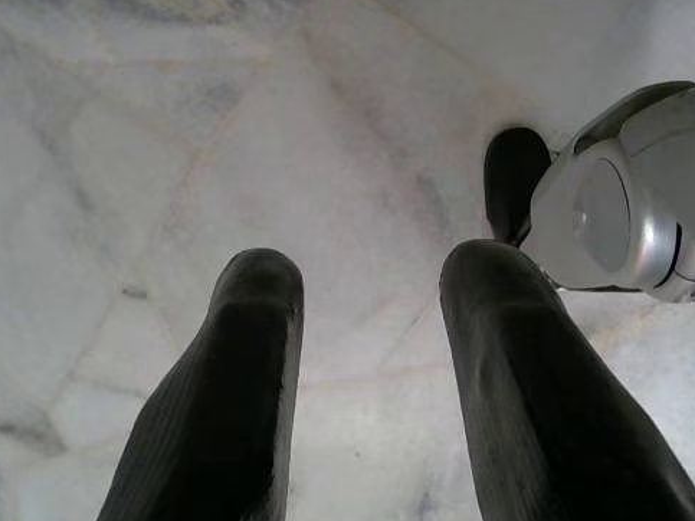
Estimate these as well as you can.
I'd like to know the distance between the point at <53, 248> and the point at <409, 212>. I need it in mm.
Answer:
Around 417 mm
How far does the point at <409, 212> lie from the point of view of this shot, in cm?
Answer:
Around 63.1 cm
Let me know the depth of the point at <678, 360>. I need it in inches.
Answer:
Around 24.9 in
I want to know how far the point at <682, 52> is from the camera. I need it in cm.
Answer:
Around 59.6 cm
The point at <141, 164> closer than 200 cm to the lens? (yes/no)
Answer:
Yes
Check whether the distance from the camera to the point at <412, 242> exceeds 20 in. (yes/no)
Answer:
Yes
